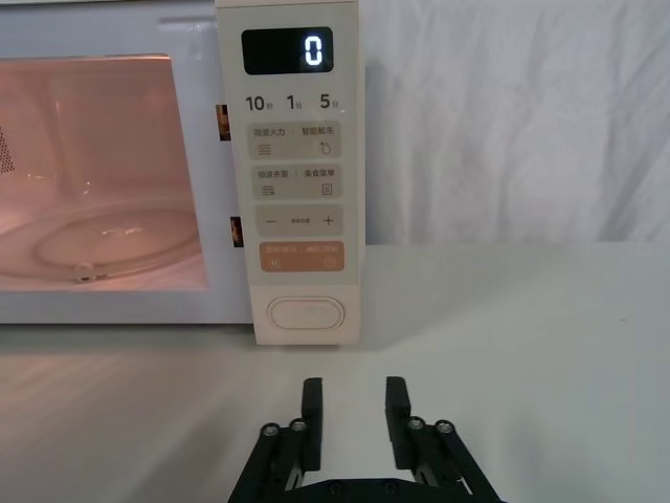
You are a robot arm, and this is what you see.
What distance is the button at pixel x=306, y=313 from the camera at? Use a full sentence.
Looking through the camera, the button at pixel x=306, y=313 is about 30.6 cm away.
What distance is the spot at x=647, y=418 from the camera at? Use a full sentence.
Looking through the camera, the spot at x=647, y=418 is about 26.3 cm away.
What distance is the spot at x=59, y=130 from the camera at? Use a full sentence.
Looking through the camera, the spot at x=59, y=130 is about 53.1 cm away.
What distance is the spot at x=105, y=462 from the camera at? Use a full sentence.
Looking through the camera, the spot at x=105, y=462 is about 24.0 cm away.
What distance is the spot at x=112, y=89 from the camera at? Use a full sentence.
Looking through the camera, the spot at x=112, y=89 is about 52.0 cm away.
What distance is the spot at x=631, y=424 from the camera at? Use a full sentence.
Looking through the camera, the spot at x=631, y=424 is about 25.9 cm away.
